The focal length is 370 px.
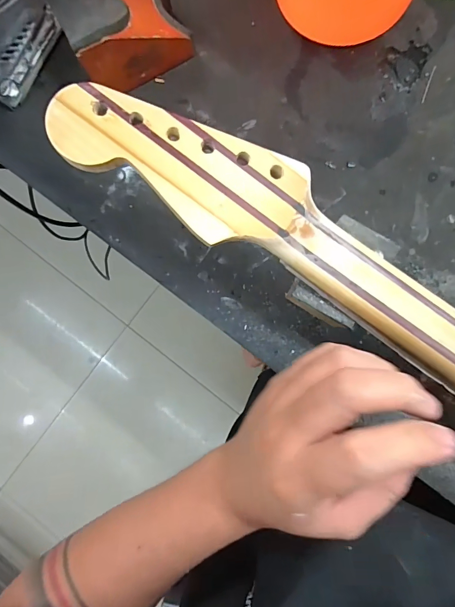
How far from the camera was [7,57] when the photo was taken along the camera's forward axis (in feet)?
1.037

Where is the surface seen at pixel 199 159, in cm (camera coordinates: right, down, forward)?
(-1.8, -9.4, 23.7)

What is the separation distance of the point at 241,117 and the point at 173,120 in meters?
0.125

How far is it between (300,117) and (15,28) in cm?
25.6

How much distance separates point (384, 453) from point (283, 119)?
29.1 cm

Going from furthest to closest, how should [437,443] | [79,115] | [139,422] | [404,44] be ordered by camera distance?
[139,422] > [404,44] > [79,115] > [437,443]

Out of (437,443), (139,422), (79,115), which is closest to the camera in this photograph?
(437,443)

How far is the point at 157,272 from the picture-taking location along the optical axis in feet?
1.111

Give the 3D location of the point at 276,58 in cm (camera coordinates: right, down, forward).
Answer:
(4.6, -22.9, 33.6)

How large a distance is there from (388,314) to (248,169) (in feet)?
0.448

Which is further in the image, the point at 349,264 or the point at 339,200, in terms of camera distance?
the point at 339,200

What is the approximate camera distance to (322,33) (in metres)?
0.324

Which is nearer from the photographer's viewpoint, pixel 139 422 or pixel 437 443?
pixel 437 443

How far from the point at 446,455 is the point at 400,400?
2.9 centimetres

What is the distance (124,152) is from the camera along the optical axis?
0.232 m

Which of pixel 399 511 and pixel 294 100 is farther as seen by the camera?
pixel 294 100

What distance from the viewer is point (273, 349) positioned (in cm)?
32.8

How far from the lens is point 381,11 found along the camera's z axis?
1.007 ft

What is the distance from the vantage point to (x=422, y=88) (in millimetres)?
327

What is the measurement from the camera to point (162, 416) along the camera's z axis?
1.387 meters

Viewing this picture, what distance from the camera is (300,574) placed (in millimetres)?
249

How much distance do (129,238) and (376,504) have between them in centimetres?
27.9

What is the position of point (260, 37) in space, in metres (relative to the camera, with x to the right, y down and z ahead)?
(0.031, -0.251, 0.338)
